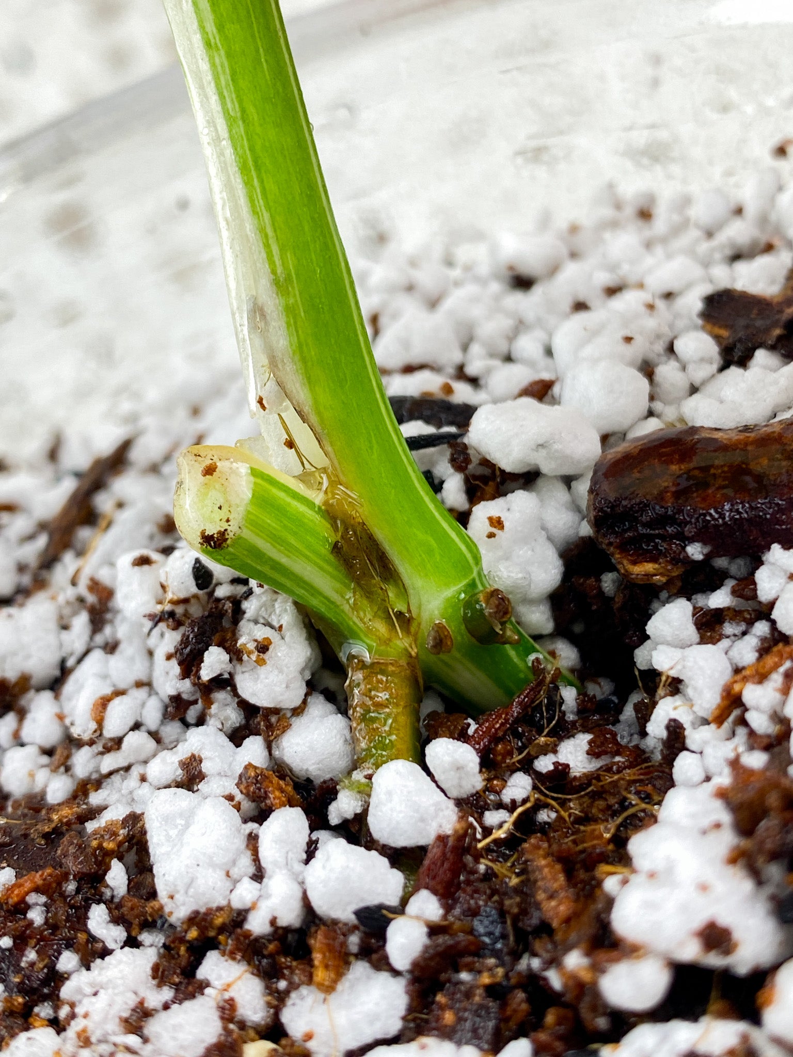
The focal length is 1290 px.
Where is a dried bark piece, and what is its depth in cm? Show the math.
Pixel: (79, 503)
Edge pixels: (37, 567), (128, 437)
Size in pixels = √((128 - 37)² + (567 - 437)²) = 159 px
Actual size ≈ 1.6 cm
Depth = focal length × actual size / size in pixels = 1290 × 1.6 / 159 = 13.0 cm
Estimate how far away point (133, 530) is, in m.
0.12
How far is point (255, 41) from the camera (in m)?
0.09
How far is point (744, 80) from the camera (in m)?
0.14
